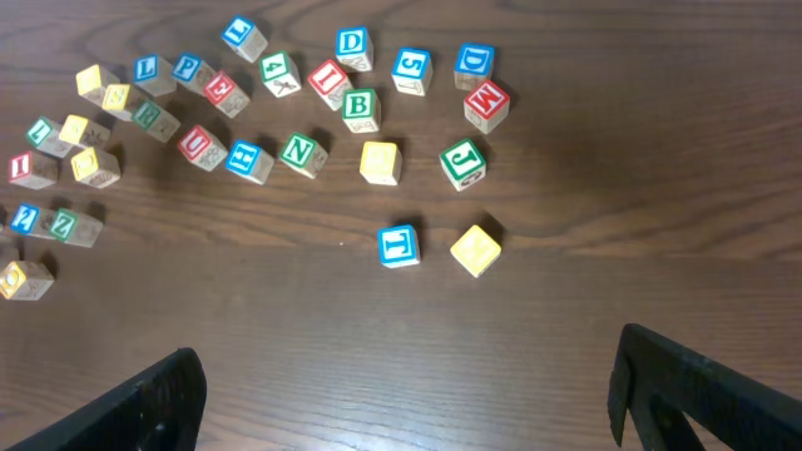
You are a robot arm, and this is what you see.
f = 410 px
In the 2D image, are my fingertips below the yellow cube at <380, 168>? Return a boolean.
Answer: true
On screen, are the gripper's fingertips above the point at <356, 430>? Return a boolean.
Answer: true
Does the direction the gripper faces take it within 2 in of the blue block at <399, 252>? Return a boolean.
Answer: false
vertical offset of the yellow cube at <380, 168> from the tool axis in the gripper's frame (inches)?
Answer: down: 1.4
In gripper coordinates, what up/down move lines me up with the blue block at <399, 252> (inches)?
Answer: down: 3.6
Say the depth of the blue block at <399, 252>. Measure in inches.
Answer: 13.4
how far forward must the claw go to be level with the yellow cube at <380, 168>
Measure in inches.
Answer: 10.9
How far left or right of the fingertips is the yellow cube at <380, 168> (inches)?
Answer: left: 0.7
